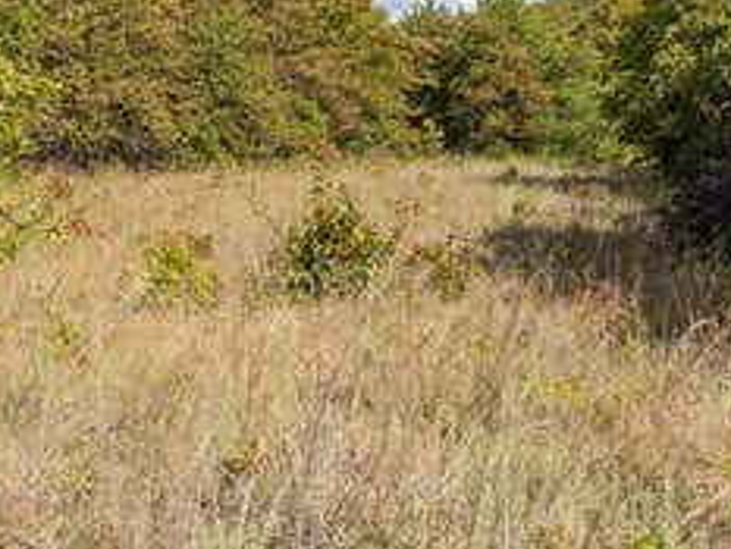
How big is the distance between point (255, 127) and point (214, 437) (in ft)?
62.7

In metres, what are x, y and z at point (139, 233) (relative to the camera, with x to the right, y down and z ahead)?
(-2.57, -0.50, 11.85)

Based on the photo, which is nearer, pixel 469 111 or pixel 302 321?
pixel 302 321

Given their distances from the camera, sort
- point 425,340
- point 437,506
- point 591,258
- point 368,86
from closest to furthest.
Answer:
point 437,506
point 425,340
point 591,258
point 368,86

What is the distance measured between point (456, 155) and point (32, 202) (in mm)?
22482

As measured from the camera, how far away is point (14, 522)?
3789 millimetres

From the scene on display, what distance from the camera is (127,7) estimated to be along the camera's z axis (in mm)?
19560

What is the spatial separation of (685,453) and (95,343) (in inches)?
140

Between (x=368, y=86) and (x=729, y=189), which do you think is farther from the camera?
(x=368, y=86)

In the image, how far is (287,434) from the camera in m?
4.17

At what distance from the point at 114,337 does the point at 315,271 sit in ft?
7.90

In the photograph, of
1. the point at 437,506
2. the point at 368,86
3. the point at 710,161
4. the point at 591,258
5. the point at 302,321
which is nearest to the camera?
the point at 437,506

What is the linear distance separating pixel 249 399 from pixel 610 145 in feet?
75.3

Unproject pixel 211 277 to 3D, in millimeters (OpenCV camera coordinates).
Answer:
(-1238, 3, 8446)

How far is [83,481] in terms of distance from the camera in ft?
13.1

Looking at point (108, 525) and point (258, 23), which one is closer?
point (108, 525)

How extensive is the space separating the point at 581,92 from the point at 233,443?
27817 mm

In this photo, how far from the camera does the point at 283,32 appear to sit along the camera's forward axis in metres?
26.7

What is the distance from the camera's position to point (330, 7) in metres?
32.0

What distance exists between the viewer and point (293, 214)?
13862 millimetres

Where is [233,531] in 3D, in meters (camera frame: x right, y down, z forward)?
(-0.43, 0.83, 3.53)

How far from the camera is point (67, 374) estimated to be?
18.0 feet

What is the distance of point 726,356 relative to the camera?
564 centimetres
